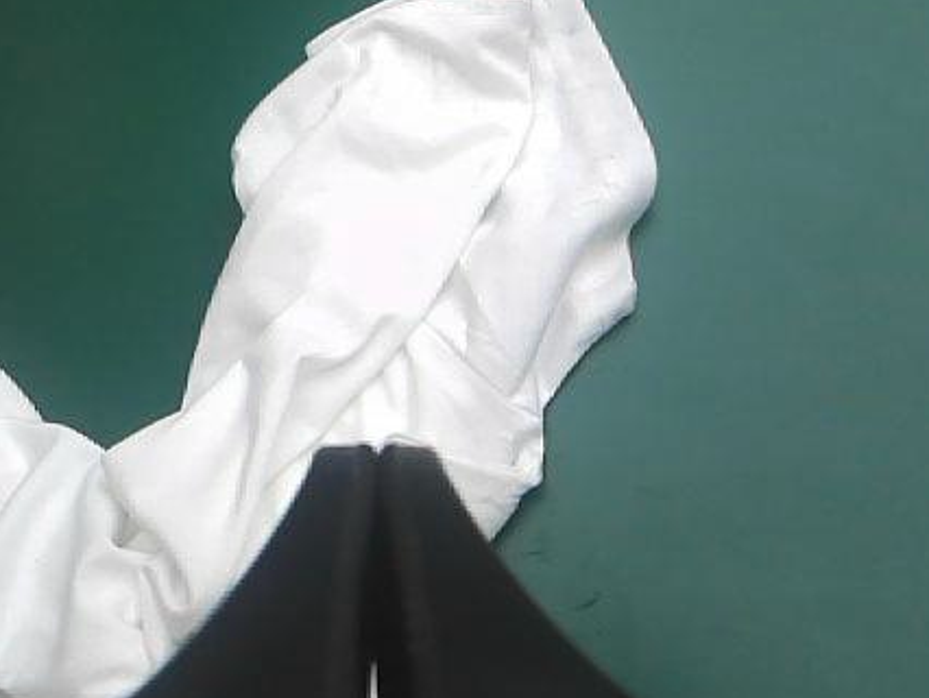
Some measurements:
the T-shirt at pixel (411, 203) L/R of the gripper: Right.
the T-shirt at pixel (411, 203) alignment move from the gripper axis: Right 1.6 cm, then down 6.5 cm.
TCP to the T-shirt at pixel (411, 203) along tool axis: 30.2 cm.
